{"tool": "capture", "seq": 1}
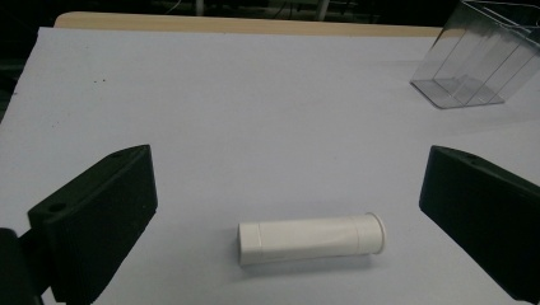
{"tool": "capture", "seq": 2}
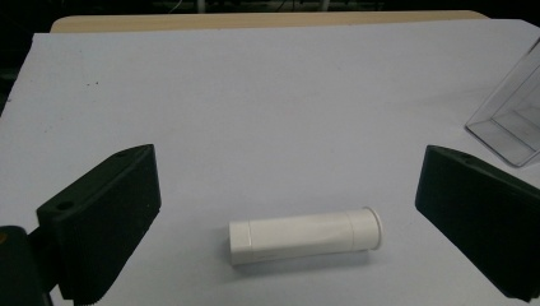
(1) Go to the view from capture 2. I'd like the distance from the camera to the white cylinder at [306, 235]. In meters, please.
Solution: about 0.158 m
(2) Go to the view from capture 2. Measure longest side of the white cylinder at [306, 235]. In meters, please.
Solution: about 0.089 m
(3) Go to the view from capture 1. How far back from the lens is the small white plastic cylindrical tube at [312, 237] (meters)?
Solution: about 0.164 m
